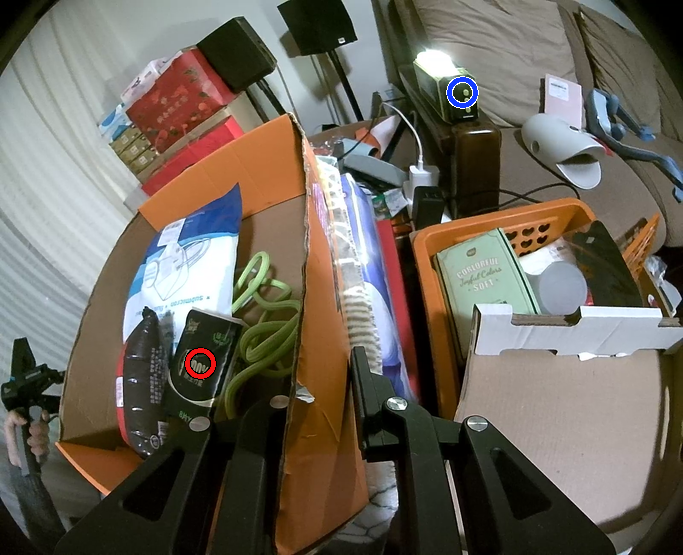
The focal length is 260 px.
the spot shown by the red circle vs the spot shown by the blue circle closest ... The spot shown by the red circle
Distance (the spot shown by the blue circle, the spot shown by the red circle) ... 0.419 metres
